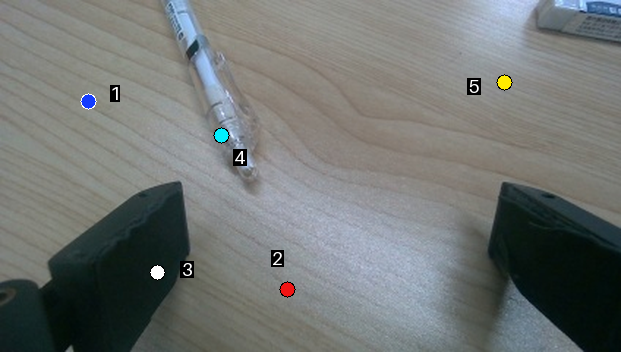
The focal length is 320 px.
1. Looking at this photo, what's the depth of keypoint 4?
Roughly 11.2 centimeters.
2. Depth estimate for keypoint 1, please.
That's 12.4 centimeters.
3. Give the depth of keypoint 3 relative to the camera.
Maybe 7.1 centimeters.
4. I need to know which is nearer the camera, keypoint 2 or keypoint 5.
It looks like keypoint 2 is nearer.
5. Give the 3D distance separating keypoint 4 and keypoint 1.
Straight line: 5.9 centimeters.
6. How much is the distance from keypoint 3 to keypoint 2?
That's roughly 3.7 centimeters.
